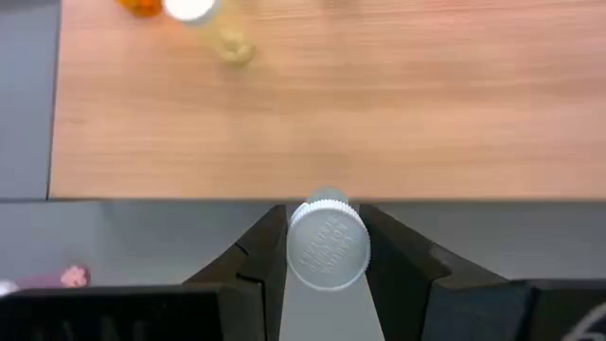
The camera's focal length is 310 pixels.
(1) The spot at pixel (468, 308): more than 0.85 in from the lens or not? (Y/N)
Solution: Y
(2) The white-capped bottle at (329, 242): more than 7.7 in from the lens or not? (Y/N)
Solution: N
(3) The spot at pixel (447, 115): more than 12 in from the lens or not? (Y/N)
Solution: N
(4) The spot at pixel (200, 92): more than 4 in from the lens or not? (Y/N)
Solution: Y
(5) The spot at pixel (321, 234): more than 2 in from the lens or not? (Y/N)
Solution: Y
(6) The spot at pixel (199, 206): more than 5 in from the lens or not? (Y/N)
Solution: Y
